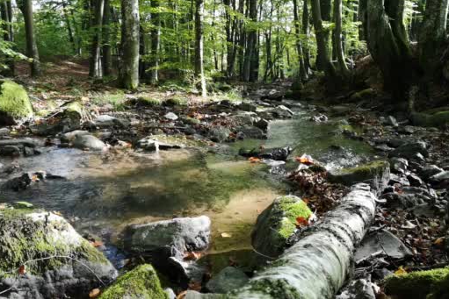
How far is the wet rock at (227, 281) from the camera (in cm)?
323.4
